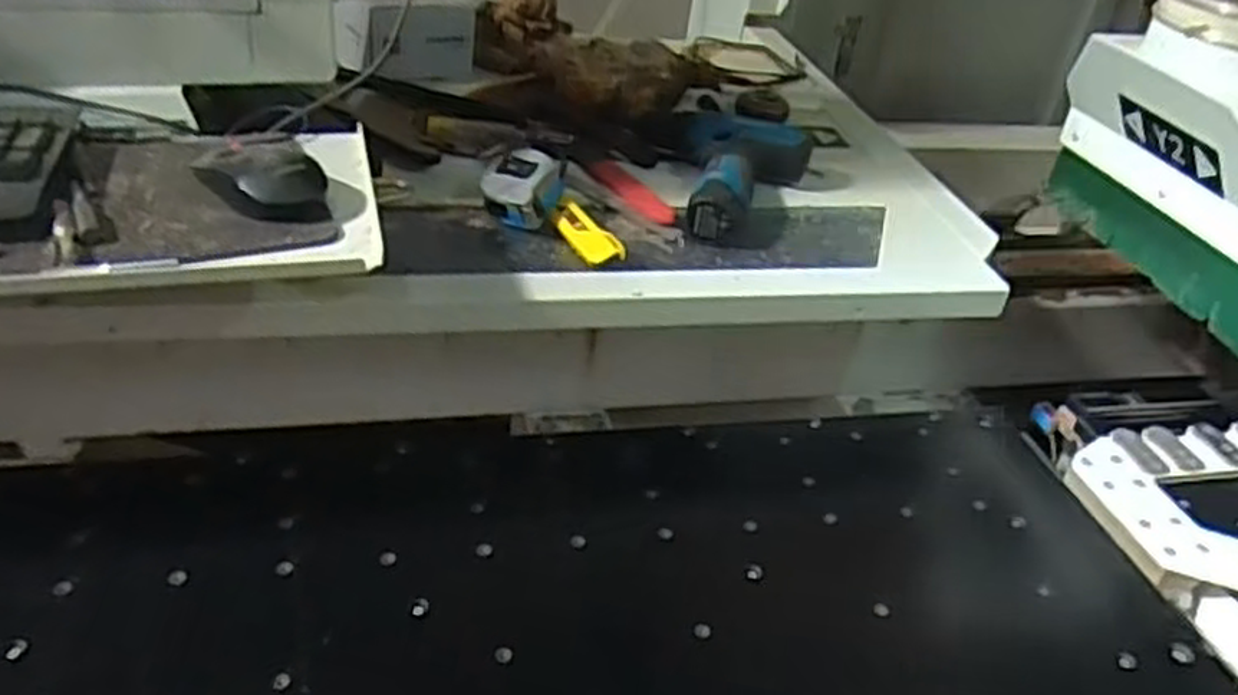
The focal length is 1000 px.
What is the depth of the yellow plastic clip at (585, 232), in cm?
85.4
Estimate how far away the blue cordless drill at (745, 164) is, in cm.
96.8
